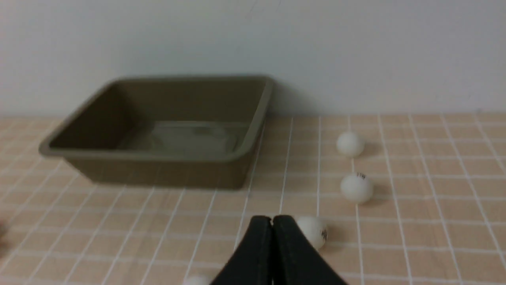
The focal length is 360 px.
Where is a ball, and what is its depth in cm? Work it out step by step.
Position in the image: (314, 231)
Endpoints: (306, 216), (324, 244)
Size in the image = sqrt((324 - 306)^2 + (244 - 216)^2) = 33 px
Physical size: about 3.5 cm
Depth = focal length * physical size / size in the image = 360 * 3.5 / 33 = 38.2 cm
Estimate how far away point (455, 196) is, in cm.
44.4
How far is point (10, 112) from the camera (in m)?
0.767
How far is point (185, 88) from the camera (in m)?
0.614
